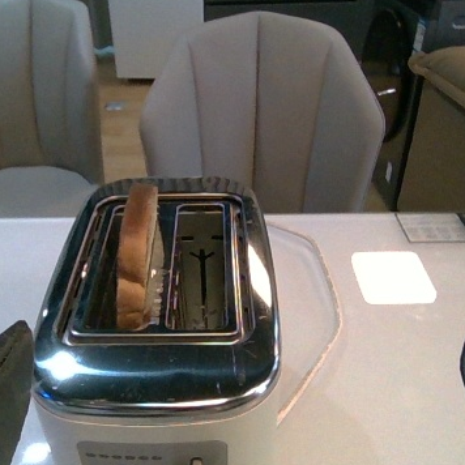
Is it an upward or downward move in the gripper's image to point at the toaster at (158, 409)? -> down
Along the approach direction, how far is the toaster at (158, 409) past the fingertips? -> 4.4 inches
Which side would I find the toaster at (158, 409) on relative to my fingers, left or right? -> left
